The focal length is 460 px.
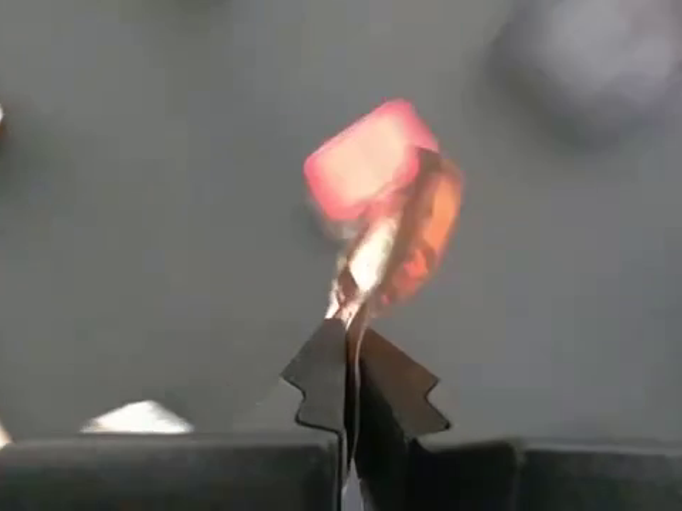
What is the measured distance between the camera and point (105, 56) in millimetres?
376

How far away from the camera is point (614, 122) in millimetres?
383

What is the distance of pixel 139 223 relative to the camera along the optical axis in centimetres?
36.0

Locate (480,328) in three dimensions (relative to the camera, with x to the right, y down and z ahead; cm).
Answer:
(10.5, 5.5, 36.0)

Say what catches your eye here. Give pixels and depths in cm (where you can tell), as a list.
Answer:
- orange-red crinkly sachet (414, 229)
- pink pack (365, 158): 28.6 cm

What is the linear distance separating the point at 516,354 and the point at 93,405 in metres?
0.33

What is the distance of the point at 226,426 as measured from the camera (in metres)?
0.34

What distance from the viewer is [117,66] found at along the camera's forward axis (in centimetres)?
37.5

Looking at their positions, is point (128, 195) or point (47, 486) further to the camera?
point (128, 195)

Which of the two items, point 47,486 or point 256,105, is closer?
point 47,486

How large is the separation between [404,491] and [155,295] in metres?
0.33

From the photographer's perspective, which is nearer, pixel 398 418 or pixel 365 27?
pixel 398 418

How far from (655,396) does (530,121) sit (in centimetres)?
22.7

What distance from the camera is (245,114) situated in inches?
14.74

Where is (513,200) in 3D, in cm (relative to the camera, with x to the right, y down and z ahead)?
(13.4, -4.3, 37.3)

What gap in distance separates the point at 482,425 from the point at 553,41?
0.41 metres

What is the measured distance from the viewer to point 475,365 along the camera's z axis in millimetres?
356

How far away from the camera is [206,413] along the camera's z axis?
34.3cm
